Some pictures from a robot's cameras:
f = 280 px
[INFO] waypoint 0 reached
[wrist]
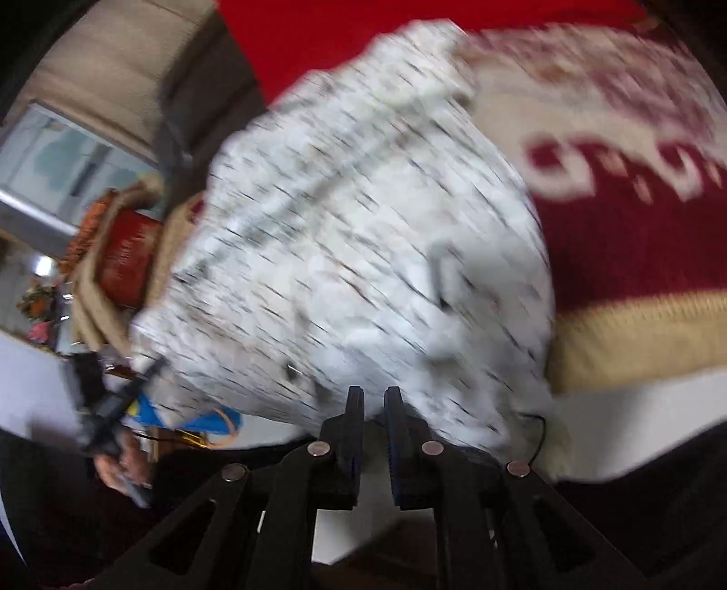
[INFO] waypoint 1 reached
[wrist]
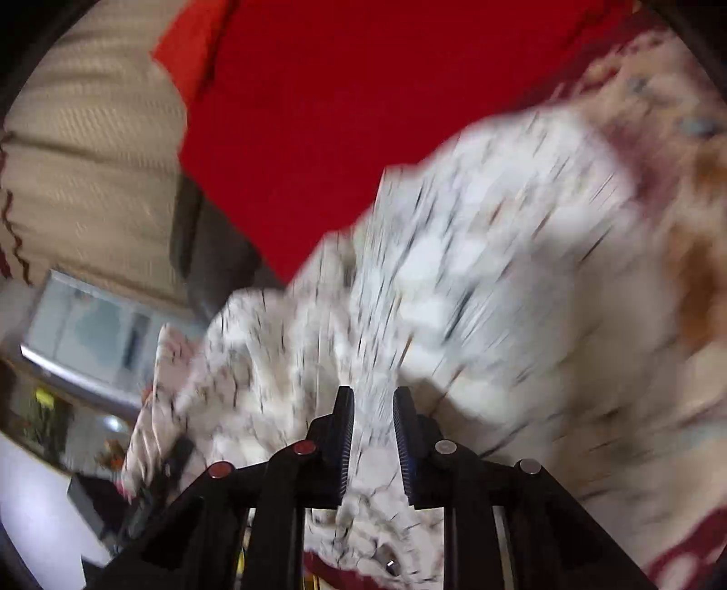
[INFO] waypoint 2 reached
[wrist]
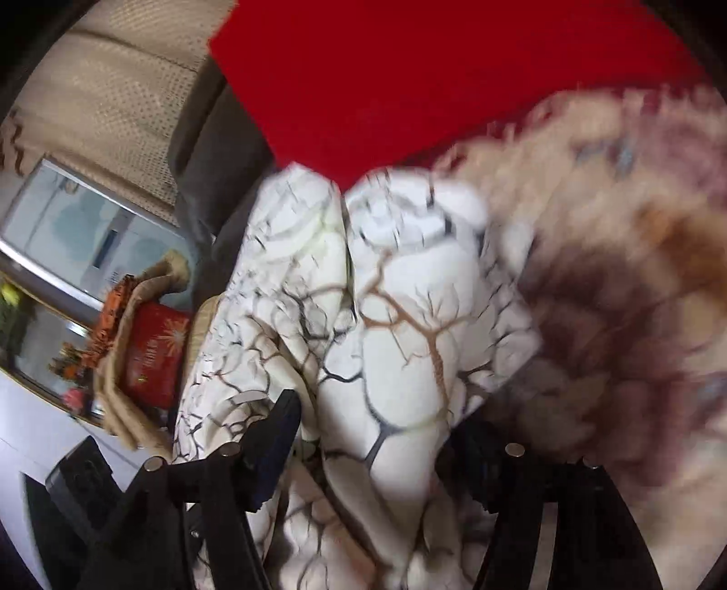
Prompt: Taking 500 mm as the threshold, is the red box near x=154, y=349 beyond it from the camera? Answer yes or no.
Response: yes

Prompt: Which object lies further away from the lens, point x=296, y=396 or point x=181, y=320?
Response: point x=181, y=320

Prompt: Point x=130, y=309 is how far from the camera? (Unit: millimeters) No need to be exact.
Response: 543

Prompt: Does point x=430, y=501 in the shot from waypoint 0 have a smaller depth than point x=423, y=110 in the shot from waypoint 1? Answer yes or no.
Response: yes

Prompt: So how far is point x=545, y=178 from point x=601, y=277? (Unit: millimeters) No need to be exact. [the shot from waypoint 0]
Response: 66

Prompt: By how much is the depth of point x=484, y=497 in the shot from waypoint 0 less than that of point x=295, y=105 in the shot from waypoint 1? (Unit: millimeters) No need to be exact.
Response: 274

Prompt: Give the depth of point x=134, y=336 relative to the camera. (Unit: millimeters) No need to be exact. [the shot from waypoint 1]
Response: 946

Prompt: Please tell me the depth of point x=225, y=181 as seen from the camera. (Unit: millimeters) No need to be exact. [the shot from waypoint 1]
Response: 475

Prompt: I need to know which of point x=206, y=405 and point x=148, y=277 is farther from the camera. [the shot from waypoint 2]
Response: point x=148, y=277

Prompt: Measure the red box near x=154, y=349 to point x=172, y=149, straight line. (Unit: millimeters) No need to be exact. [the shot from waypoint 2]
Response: 577

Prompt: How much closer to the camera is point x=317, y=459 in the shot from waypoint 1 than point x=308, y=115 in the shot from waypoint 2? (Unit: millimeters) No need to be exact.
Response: 246

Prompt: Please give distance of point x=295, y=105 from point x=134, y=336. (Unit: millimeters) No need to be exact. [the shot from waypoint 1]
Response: 1207

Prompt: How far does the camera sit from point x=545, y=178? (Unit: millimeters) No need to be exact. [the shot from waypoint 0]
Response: 125

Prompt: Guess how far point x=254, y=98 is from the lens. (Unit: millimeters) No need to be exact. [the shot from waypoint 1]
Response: 359

